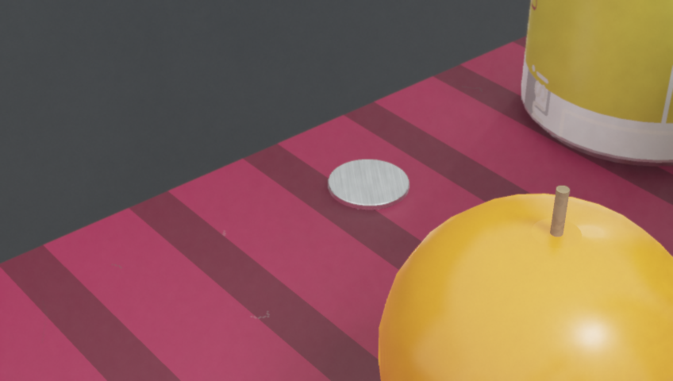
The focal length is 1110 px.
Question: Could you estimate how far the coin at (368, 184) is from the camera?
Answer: 329 millimeters

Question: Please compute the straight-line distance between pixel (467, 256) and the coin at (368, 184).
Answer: 120 millimeters

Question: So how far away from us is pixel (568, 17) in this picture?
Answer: 326 millimeters

